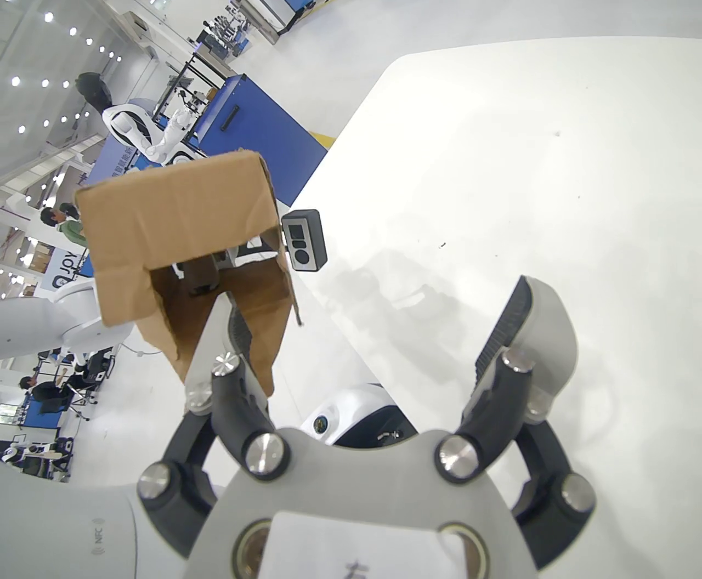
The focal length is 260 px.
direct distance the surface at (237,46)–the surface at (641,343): 7.542 m
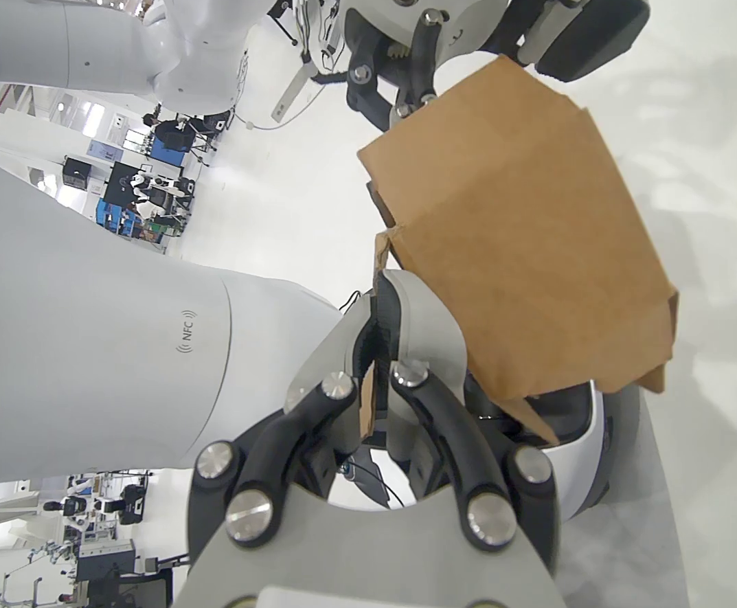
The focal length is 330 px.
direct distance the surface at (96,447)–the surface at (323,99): 2.644 m
